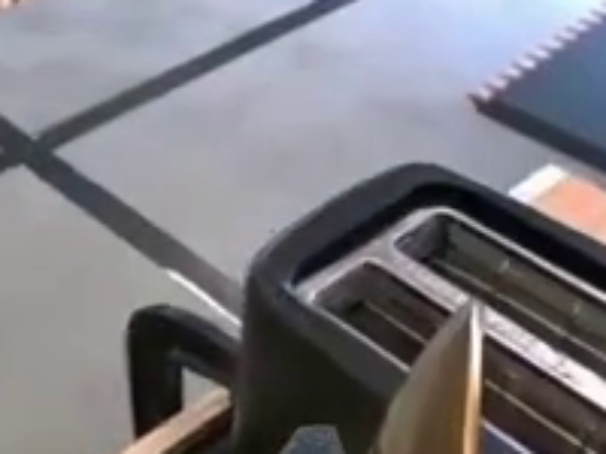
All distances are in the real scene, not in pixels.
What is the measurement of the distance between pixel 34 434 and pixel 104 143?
0.834 metres

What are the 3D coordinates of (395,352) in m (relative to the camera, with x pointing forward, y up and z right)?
(0.333, -0.043, 0.031)

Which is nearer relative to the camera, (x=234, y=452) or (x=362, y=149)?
(x=234, y=452)

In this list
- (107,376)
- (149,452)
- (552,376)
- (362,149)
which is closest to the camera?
(552,376)

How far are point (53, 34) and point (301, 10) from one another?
66.5 cm

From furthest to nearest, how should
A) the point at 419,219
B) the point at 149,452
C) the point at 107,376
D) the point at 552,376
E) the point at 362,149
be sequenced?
the point at 362,149 → the point at 107,376 → the point at 149,452 → the point at 419,219 → the point at 552,376

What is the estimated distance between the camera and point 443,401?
89 mm

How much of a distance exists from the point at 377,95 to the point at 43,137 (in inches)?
31.02

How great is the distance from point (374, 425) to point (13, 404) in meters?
1.320

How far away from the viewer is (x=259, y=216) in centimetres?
199.4

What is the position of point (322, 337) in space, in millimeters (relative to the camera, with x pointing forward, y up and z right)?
(332, -38, 6)

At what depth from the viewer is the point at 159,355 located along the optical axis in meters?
0.504

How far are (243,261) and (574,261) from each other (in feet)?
4.996

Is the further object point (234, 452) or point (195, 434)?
point (195, 434)

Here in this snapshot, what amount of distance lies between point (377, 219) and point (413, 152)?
6.046 ft

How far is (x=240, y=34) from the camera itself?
8.446 feet

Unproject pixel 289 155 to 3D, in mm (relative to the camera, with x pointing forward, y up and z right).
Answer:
(2163, 152, -32)

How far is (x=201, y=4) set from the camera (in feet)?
8.855

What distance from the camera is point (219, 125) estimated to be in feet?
7.351

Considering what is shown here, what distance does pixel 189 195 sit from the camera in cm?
203.1

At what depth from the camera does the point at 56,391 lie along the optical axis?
155.7cm

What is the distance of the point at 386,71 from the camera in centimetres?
247.7

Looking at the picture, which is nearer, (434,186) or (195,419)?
(434,186)
